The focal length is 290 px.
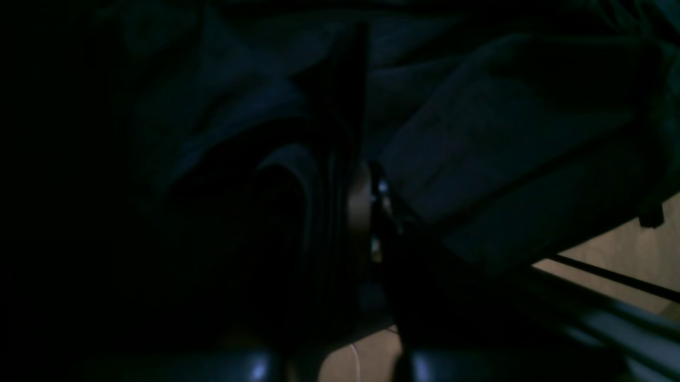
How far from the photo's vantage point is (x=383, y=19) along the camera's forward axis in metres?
0.159

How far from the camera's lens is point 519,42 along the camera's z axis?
170 mm

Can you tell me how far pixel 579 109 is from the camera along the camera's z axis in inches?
7.24

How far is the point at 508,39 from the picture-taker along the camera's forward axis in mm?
170
